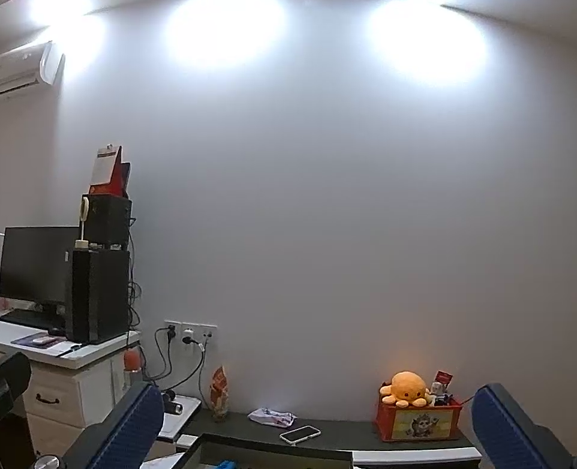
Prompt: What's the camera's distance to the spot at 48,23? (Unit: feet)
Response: 5.8ft

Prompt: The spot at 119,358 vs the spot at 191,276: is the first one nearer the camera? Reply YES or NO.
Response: YES

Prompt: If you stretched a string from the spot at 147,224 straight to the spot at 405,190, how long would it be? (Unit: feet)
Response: 3.8ft

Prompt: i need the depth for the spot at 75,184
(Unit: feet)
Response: 5.4ft

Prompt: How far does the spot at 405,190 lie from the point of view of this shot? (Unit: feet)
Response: 5.1ft

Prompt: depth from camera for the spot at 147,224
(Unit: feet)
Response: 5.3ft

